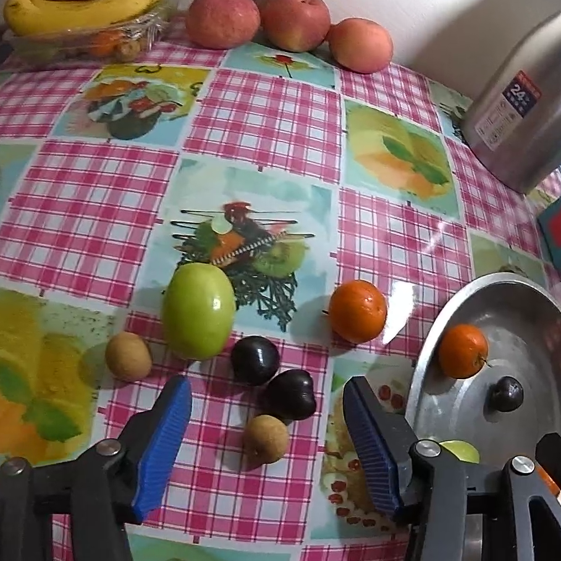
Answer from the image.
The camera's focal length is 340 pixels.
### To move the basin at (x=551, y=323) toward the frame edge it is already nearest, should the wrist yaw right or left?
Left

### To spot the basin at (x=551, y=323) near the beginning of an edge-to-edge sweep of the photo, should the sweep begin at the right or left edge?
Right

